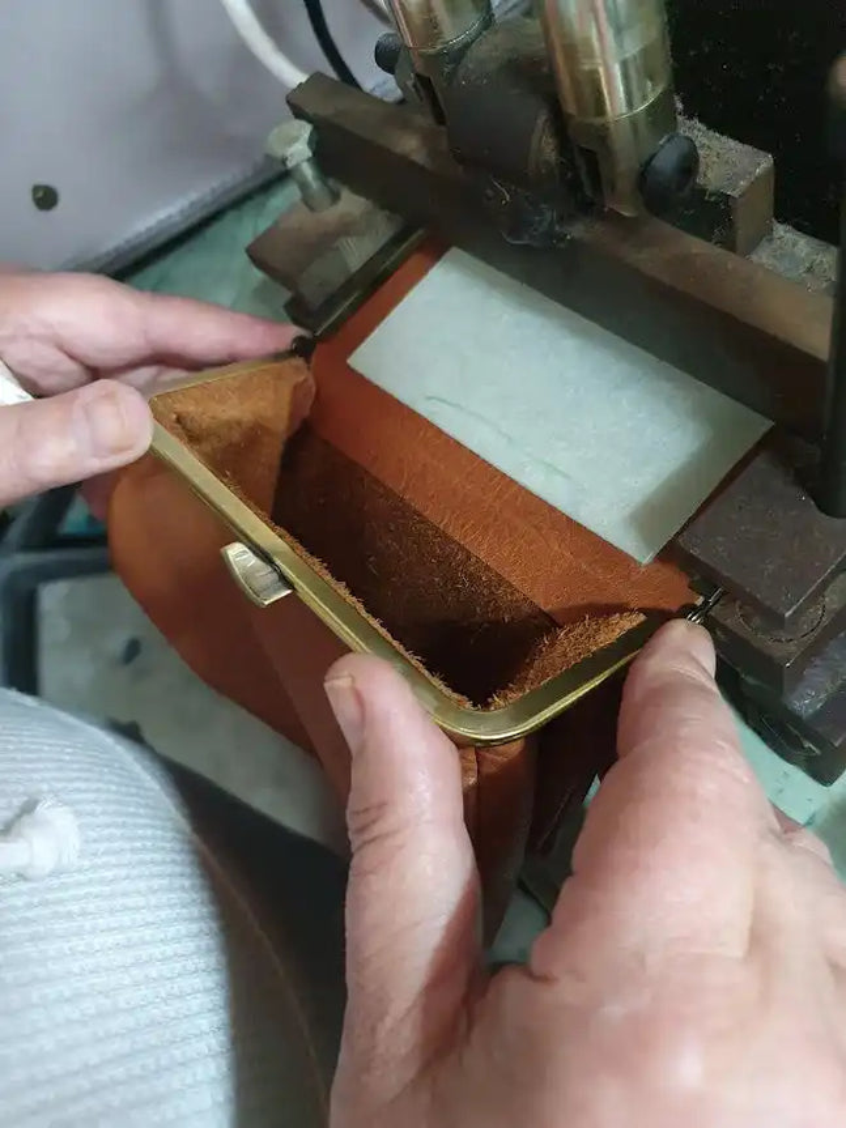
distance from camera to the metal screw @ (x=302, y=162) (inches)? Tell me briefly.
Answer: Approximately 18.1 inches.
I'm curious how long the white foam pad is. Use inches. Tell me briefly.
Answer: Best guess, 3.6 inches.
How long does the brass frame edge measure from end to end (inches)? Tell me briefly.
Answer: Approximately 4.3 inches.
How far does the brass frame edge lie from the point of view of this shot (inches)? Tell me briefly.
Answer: It's roughly 14.6 inches from the lens.
